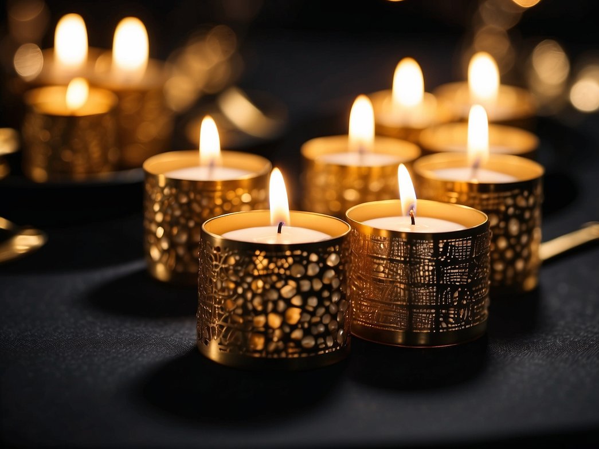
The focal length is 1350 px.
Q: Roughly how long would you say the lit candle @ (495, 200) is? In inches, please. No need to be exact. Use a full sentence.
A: End to end, the lit candle @ (495, 200) spans about 3 inches.
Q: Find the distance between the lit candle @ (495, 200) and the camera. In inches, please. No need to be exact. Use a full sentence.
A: The range from the camera to the lit candle @ (495, 200) is 20 inches.
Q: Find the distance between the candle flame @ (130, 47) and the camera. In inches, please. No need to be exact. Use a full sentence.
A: The camera is separated from the candle flame @ (130, 47) by 28 inches.
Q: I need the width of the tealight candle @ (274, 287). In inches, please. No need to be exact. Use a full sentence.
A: The physical width of the tealight candle @ (274, 287) comes out to 2 inches.
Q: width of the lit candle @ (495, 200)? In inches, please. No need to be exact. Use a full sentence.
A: The lit candle @ (495, 200) is approximately 2 inches in width.
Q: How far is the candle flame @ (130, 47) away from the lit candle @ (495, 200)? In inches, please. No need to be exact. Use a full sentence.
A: Going straight from the candle flame @ (130, 47) to the lit candle @ (495, 200) covers 11 inches.
